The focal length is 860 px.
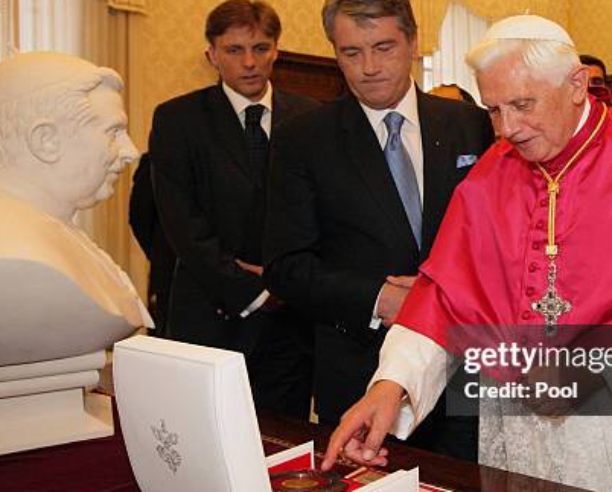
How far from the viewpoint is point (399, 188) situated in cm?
243

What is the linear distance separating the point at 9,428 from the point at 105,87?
807mm

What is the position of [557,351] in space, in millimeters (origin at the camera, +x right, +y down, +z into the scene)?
(561, 234, 1890)

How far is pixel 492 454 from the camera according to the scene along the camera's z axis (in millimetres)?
2092

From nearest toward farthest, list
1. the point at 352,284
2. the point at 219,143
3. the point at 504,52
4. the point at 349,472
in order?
the point at 349,472, the point at 504,52, the point at 352,284, the point at 219,143

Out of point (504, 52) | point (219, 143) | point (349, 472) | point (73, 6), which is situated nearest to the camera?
point (349, 472)

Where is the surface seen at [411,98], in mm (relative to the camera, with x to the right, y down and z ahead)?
(307, -429, 2491)

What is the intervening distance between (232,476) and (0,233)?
1051 mm

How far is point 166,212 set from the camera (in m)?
3.13

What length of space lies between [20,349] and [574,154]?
132 cm

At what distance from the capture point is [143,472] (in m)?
1.19

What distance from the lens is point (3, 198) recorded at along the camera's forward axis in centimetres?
198

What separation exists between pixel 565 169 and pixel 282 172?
0.85 metres

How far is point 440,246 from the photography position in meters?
2.11

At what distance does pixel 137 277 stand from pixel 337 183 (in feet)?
18.6

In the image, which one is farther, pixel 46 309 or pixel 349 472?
pixel 46 309

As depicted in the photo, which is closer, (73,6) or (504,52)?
(504,52)

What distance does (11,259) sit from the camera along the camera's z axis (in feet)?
6.01

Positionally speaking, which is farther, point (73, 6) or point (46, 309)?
point (73, 6)

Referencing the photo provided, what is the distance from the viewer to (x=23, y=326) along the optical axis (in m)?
1.87

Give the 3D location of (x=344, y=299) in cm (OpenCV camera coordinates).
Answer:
(10, 14, 227)

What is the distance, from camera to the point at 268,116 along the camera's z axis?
3307 millimetres

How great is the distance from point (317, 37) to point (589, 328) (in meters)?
8.19
